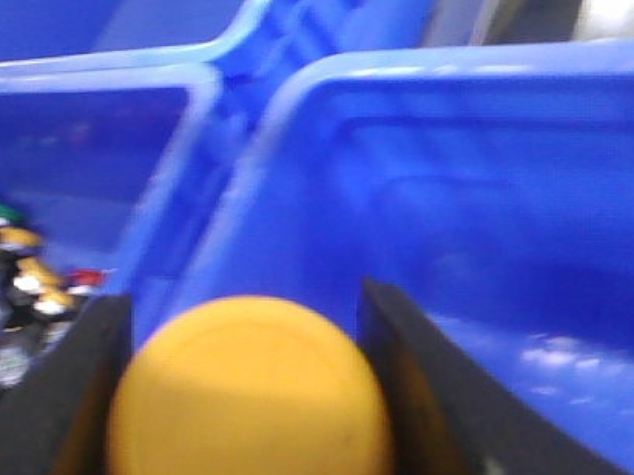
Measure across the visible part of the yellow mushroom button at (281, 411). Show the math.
Physical span ~ 3.5 cm
Edges: (111, 411), (384, 411)
Span in pixels = 384 - 111 = 273 px
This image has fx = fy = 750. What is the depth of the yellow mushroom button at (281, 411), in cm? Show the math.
Depth = focal length * physical span / span in pixels = 750 * 3.5 / 273 = 9.6 cm
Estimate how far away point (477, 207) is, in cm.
36.6
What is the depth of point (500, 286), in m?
0.39
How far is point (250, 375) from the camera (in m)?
0.10
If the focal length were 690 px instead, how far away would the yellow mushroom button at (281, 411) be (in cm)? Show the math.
Depth = focal length * physical span / span in pixels = 690 * 3.5 / 273 = 8.8 cm
